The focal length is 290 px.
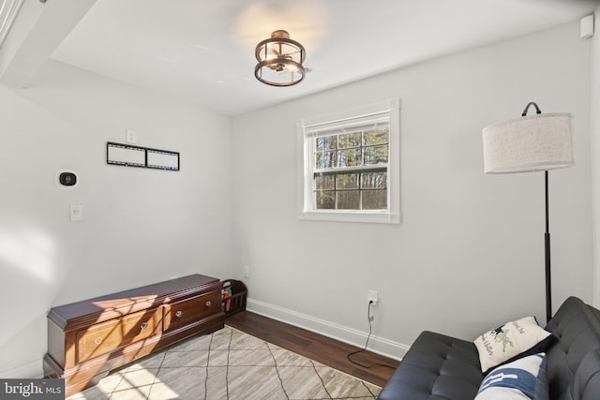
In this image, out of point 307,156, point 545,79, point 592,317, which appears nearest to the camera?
point 592,317

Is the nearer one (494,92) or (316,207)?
(494,92)

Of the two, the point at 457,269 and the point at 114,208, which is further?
the point at 114,208

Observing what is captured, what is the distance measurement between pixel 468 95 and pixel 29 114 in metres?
3.29

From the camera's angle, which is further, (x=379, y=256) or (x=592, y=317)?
(x=379, y=256)

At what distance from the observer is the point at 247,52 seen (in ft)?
7.19

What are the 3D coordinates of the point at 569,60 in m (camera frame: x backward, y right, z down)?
(-1.81, 1.68, -0.87)

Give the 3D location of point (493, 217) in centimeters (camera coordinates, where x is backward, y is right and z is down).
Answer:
(-205, 137, 13)

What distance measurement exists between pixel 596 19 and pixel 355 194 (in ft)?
6.30

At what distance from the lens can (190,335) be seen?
274 centimetres

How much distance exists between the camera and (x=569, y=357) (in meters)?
1.13

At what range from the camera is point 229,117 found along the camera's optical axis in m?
3.75

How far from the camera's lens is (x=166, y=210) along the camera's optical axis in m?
3.07

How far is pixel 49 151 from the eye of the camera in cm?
228

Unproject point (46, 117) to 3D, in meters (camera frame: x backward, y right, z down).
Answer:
(-2.27, -1.99, -0.65)

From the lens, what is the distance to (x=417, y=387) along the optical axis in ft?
4.73

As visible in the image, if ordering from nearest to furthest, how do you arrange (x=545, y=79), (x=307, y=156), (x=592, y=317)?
(x=592, y=317), (x=545, y=79), (x=307, y=156)

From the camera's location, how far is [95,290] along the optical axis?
2525 millimetres

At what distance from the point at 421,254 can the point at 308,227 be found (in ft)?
3.72

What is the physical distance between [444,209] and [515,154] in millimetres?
930

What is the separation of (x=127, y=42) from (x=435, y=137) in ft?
7.84

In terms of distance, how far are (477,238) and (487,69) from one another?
3.97ft

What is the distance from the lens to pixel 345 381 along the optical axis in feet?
7.02
